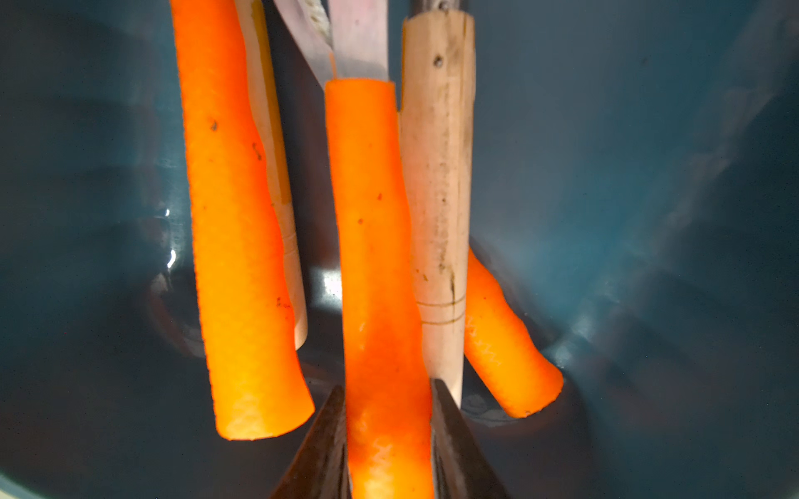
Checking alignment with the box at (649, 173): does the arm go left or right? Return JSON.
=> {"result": "right"}
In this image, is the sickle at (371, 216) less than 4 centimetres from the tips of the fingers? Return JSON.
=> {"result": false}
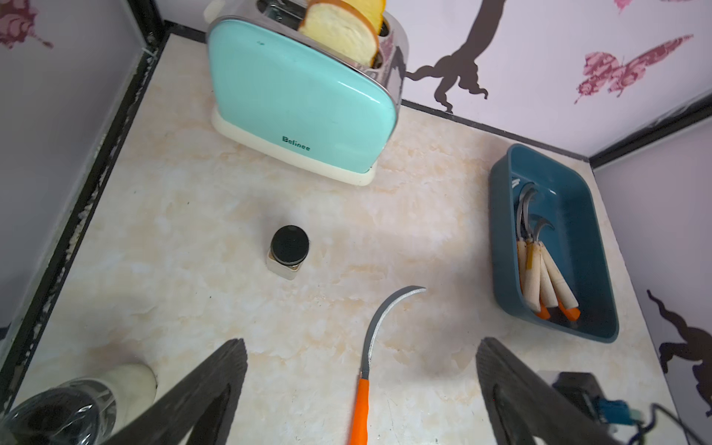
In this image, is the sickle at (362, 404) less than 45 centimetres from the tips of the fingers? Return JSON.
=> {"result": true}
